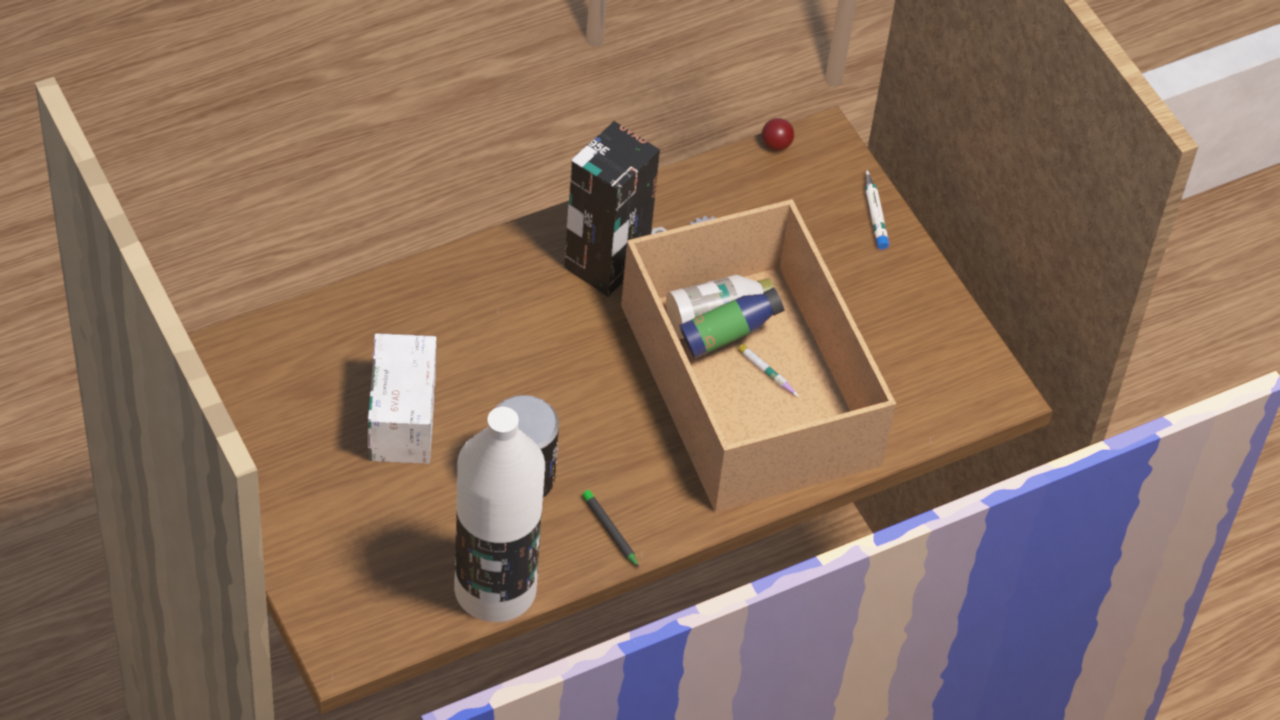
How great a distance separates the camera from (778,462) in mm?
3304

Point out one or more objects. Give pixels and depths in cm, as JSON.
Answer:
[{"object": "bottle", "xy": [730, 321], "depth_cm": 340.7}, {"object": "ball", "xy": [778, 134], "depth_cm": 362.6}]

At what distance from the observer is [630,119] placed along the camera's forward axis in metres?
4.683

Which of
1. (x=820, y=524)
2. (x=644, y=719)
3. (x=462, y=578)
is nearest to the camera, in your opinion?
(x=644, y=719)

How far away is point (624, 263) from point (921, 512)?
768 mm

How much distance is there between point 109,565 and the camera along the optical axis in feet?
12.151

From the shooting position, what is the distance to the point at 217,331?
344.5cm

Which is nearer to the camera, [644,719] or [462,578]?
[644,719]

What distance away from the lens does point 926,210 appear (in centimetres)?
373.3

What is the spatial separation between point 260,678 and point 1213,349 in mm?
1915

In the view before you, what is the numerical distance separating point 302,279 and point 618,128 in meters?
1.163

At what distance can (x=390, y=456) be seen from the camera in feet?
10.972

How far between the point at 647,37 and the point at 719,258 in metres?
1.359

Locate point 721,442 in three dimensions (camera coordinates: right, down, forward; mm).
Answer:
(87, 88, 3250)

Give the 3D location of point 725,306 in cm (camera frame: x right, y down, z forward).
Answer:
(9.6, -6.0, 341.7)

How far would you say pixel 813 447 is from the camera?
10.844 ft

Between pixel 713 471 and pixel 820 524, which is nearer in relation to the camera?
pixel 713 471

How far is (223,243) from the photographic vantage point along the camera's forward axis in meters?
4.489
